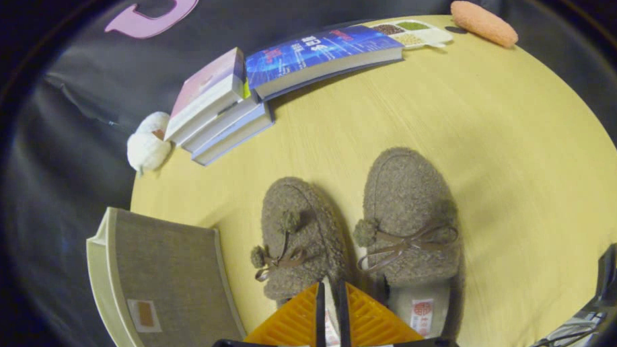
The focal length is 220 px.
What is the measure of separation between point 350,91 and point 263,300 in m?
0.374

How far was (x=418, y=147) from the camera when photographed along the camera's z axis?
0.798 feet

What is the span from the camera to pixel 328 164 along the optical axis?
0.283 metres

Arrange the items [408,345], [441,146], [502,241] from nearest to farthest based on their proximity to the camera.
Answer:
[408,345], [502,241], [441,146]

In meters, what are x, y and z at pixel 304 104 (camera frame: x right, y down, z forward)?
(-0.009, -0.132, 0.352)

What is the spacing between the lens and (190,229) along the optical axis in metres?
0.254

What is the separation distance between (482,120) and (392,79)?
158mm

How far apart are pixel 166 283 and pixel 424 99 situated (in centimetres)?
41.9

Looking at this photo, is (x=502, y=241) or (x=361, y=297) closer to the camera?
(x=361, y=297)

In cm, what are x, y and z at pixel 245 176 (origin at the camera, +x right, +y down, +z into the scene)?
(-9.8, 0.3, 33.4)

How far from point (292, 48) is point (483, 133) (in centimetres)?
37.3

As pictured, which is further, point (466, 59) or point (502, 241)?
point (466, 59)

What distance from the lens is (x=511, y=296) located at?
0.395 feet

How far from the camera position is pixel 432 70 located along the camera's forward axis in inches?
11.40

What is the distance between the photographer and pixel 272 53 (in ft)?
1.242

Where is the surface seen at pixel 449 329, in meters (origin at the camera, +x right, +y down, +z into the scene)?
(0.143, 0.181, 0.137)

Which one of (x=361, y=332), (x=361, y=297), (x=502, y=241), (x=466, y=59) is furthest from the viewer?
(x=466, y=59)

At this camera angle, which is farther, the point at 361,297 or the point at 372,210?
the point at 372,210

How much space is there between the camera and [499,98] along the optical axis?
21.9 centimetres

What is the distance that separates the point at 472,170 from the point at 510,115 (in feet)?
0.436

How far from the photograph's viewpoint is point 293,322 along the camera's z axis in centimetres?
8.6

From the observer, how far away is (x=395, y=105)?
28.3 cm

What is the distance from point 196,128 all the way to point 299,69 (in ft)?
0.637
